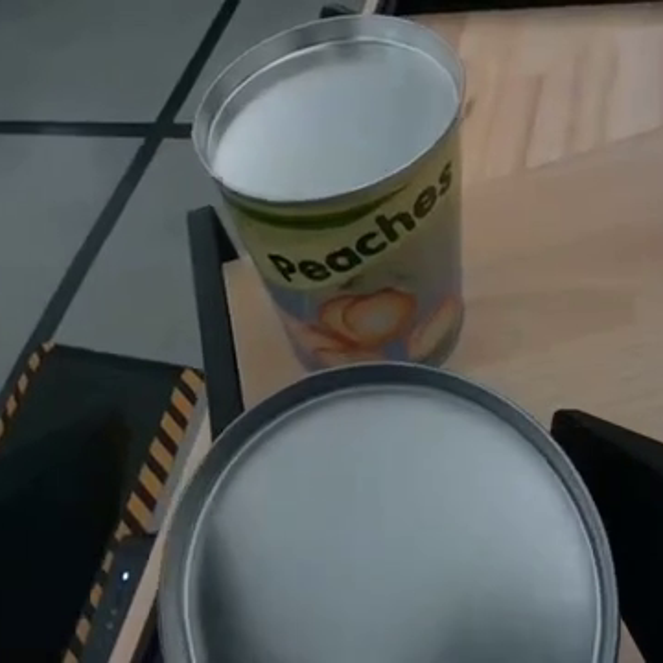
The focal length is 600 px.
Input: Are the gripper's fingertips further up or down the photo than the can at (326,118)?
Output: Down
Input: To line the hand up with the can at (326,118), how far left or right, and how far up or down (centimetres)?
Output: Left by 0.4 centimetres / up by 5.6 centimetres
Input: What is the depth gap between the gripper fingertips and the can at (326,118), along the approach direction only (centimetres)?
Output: 5.5 centimetres
